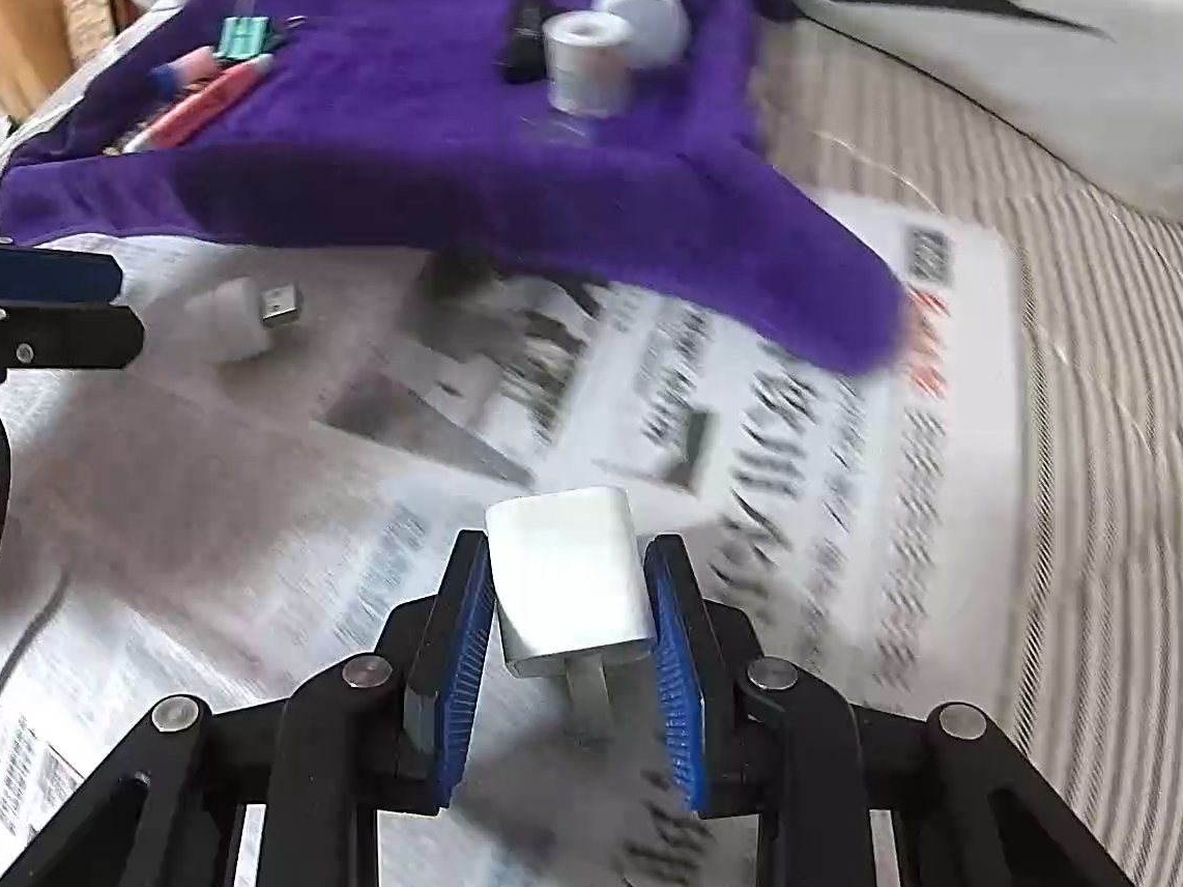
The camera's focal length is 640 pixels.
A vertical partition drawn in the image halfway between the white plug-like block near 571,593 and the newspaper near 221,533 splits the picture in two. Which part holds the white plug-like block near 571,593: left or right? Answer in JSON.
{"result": "right"}
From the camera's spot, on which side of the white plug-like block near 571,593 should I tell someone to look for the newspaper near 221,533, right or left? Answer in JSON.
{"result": "left"}
